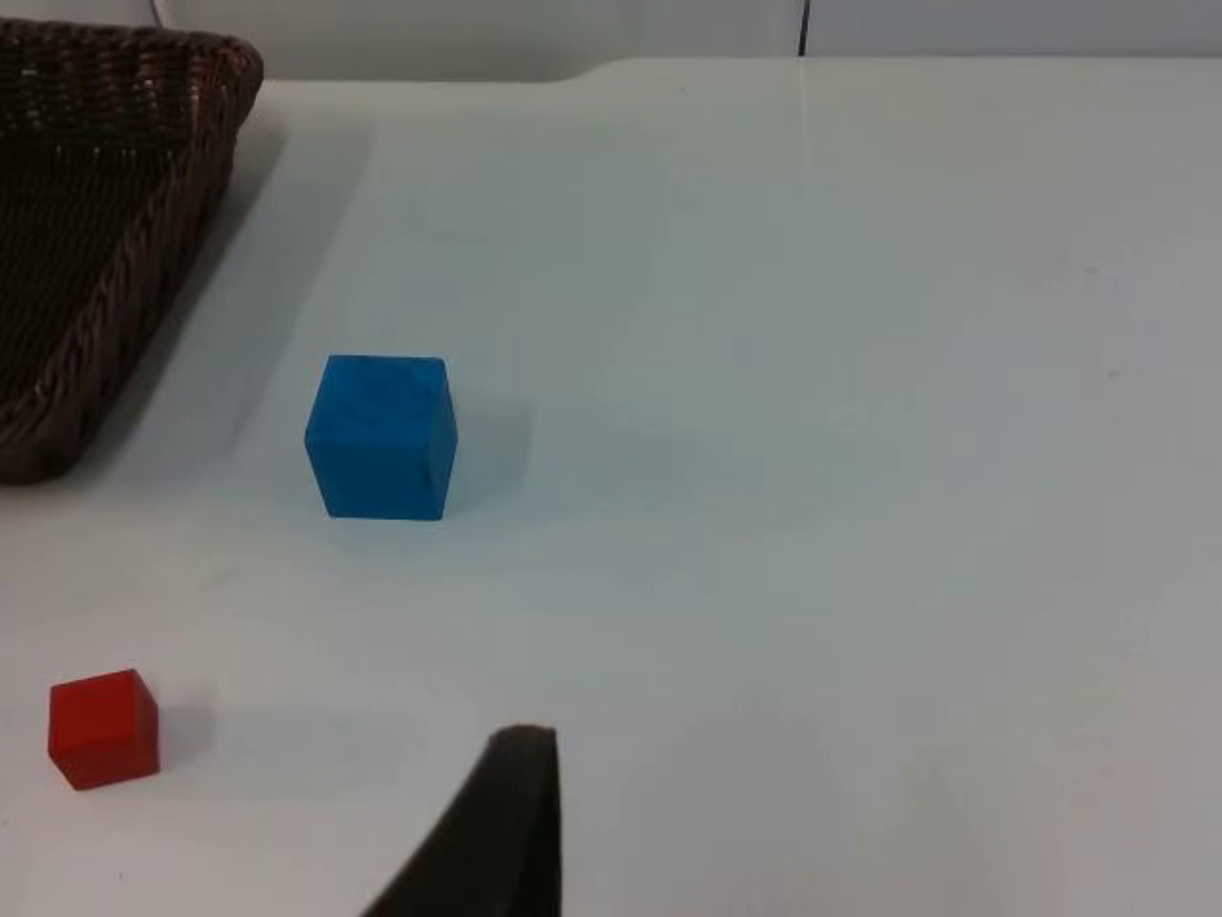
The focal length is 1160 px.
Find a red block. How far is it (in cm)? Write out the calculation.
Pixel: (105, 726)
Endpoints: (92, 678), (114, 781)
Span in pixels = √((114 - 92)² + (781 - 678)²) = 105 px
Real span ≈ 3.8 cm
Distance = focal length × real span / span in pixels = 1160 × 3.8 / 105 = 42.0 cm
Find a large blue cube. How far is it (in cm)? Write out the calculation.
Pixel: (384, 436)
Endpoints: (378, 519), (383, 357)
Span in pixels = √((383 - 378)² + (519 - 357)²) = 162 px
Real span ≈ 6.9 cm
Distance = focal length × real span / span in pixels = 1160 × 6.9 / 162 = 49.4 cm
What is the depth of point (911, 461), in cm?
51.7
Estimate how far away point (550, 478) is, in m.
0.513
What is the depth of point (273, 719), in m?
0.438
